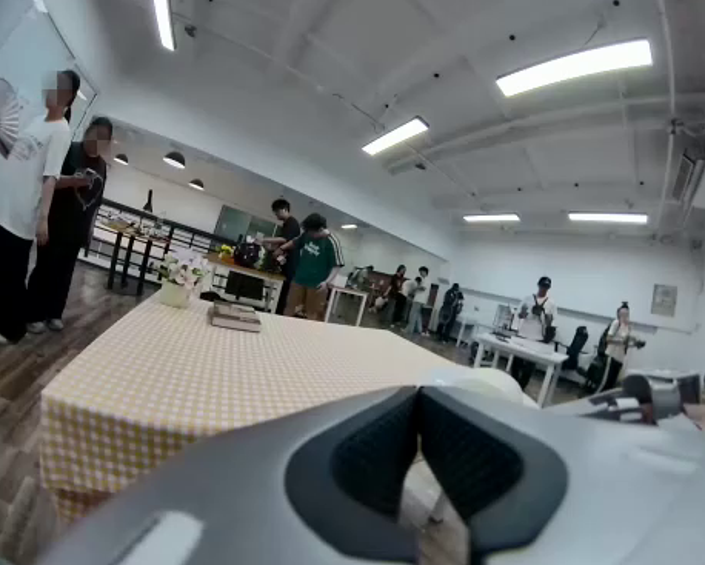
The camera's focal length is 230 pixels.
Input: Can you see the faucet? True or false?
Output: false
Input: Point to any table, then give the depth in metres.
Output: (207, 371), 0.46 m
